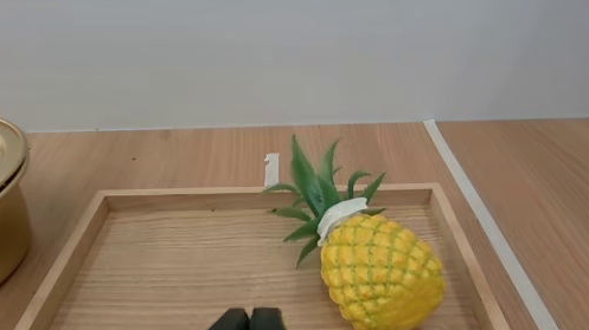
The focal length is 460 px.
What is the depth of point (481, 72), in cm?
45.7
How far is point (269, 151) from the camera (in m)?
0.440
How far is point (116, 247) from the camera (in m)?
0.316
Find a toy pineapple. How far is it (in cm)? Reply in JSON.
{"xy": [381, 272], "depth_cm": 22.4}
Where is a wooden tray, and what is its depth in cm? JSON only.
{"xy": [152, 264], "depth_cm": 30.2}
